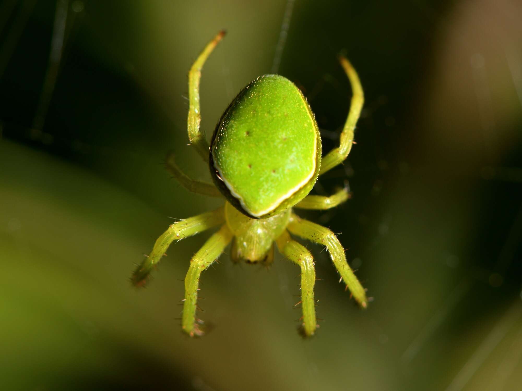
the green spider distance to camera:
2.3 centimetres
